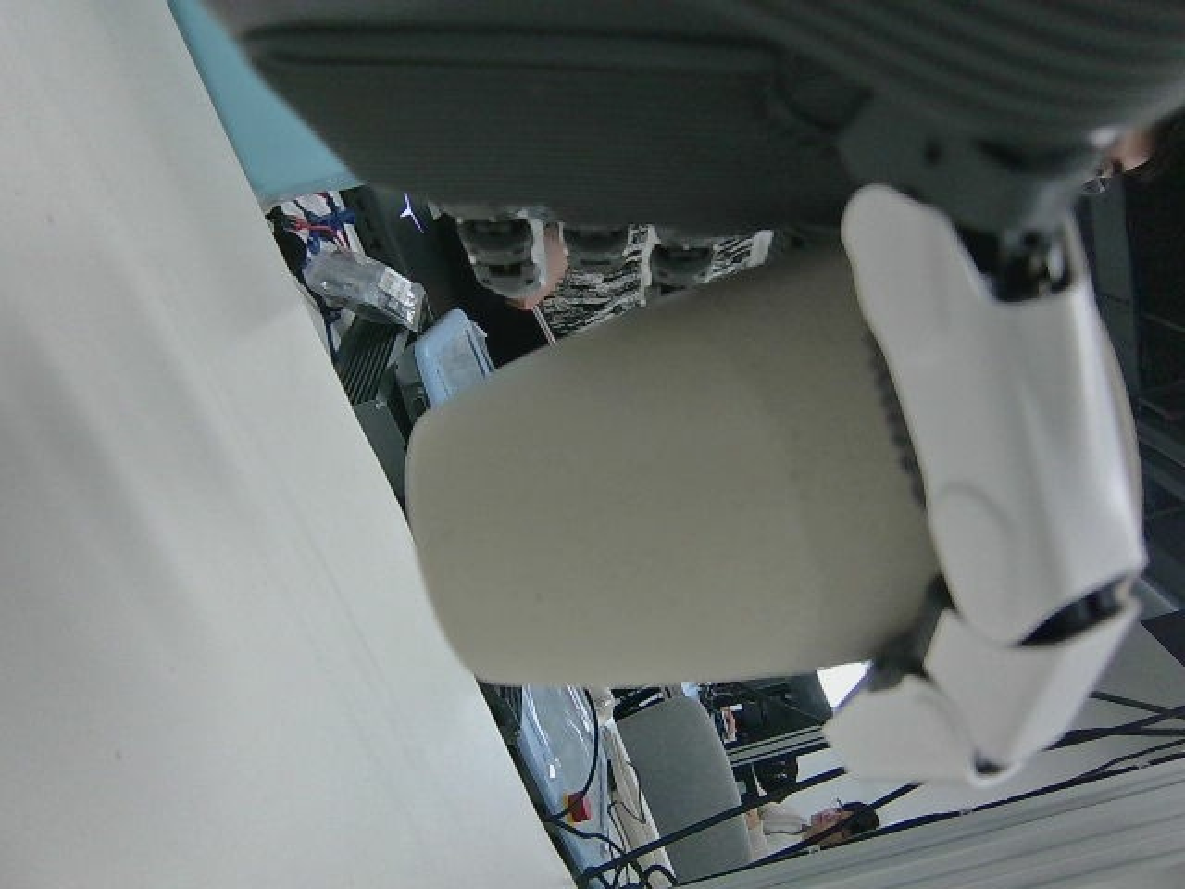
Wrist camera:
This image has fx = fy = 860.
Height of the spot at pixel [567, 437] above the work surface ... 0.168 m.
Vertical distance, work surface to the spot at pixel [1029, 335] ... 0.213 m.
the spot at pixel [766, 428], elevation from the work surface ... 0.193 m.
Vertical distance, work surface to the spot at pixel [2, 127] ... 0.000 m.
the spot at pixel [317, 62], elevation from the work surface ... 0.163 m.
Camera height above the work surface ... 0.185 m.
